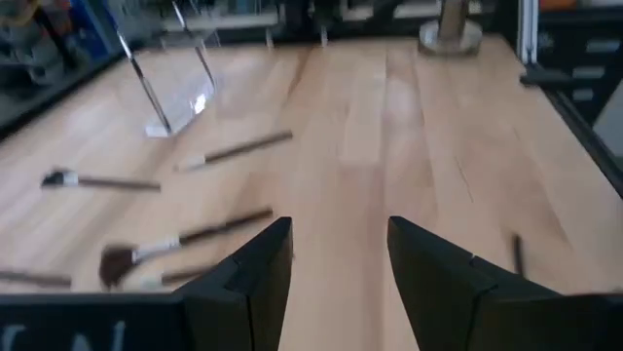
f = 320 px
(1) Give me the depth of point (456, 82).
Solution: around 0.436 m
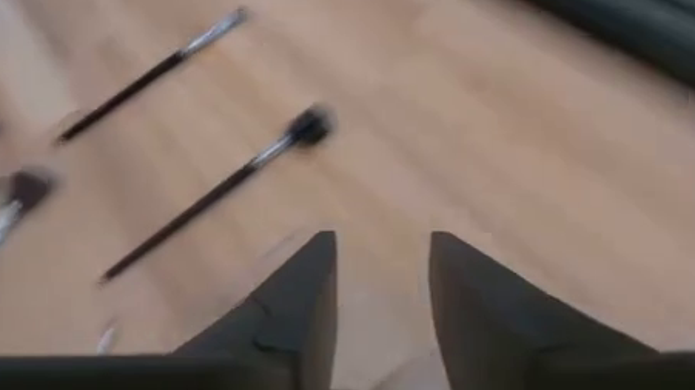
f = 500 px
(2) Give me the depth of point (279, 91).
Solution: around 0.311 m
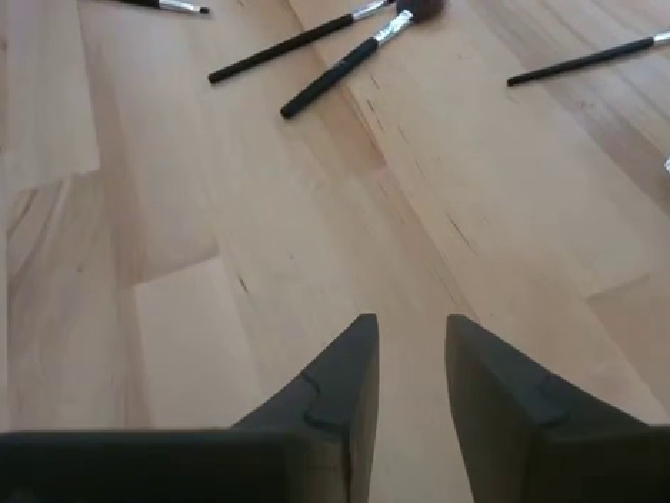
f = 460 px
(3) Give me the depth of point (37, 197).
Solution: around 0.246 m
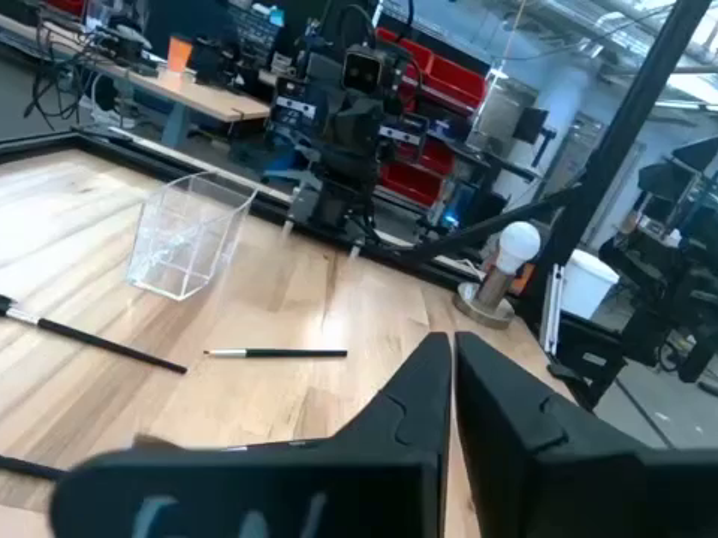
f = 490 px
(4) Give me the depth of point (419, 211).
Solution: around 4.035 m
